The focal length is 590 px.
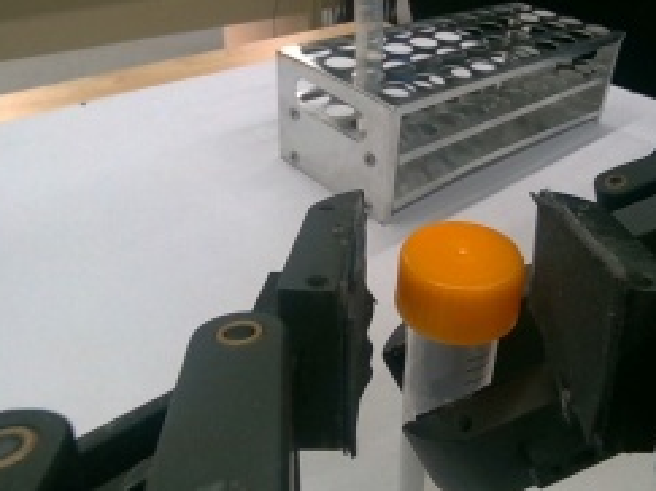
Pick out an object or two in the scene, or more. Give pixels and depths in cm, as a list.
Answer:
- orange cap [462,287]: 8.9 cm

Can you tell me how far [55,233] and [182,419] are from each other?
29.7 centimetres

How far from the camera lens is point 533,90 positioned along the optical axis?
377 millimetres

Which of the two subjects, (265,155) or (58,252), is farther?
(265,155)

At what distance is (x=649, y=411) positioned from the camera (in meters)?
0.073

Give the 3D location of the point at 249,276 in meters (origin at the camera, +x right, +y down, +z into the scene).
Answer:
(-0.038, 0.015, 0.300)

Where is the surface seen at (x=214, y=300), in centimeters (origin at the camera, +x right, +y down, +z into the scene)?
(-5.2, 2.6, 28.6)

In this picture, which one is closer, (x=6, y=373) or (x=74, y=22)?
(x=6, y=373)

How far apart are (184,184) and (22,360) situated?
0.146m

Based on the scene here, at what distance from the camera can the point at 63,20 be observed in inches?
58.50

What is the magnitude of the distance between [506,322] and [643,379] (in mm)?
26

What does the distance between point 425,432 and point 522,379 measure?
0.020 meters

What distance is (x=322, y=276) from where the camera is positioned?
0.261ft

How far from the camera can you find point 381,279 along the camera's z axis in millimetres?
297

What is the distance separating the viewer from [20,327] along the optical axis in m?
0.271

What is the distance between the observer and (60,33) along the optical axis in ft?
4.911

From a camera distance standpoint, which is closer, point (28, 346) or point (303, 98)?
point (28, 346)

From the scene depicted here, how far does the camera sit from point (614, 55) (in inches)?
16.27
